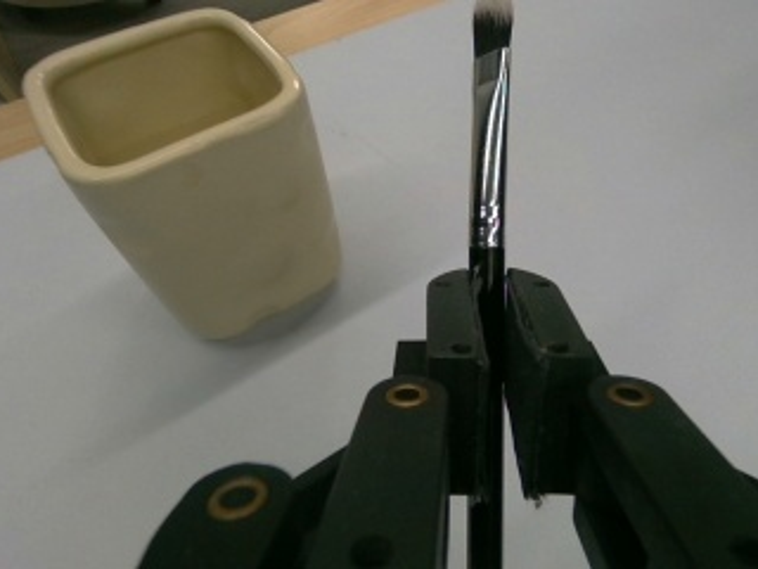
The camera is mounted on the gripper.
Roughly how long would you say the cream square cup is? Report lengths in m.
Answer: 0.126
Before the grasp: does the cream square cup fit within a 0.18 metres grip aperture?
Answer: Yes.
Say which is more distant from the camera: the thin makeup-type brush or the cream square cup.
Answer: cream square cup
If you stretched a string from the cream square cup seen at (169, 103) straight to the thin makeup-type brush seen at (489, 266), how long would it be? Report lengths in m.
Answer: 0.188
